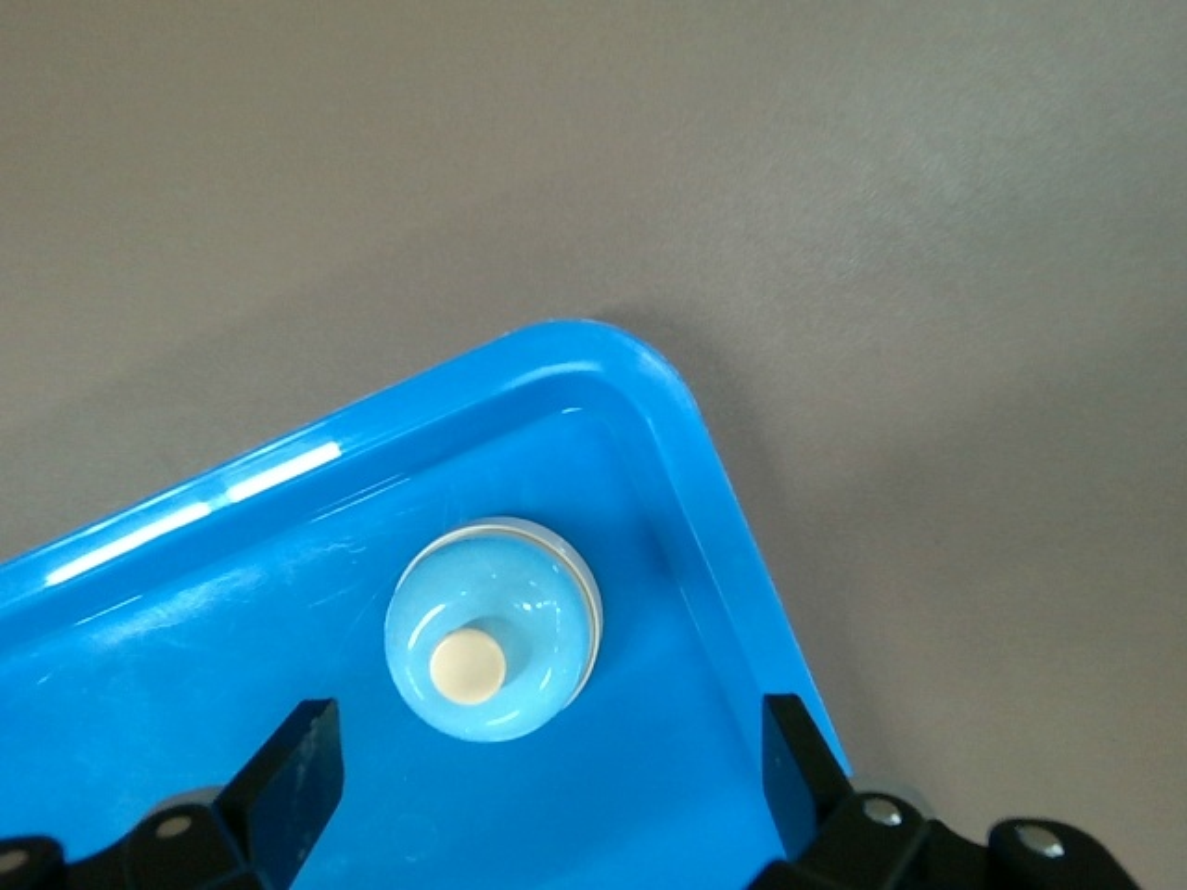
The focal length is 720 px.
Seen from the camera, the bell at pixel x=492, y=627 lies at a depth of 0.188 m.
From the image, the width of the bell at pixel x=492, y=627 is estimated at 0.060 m.
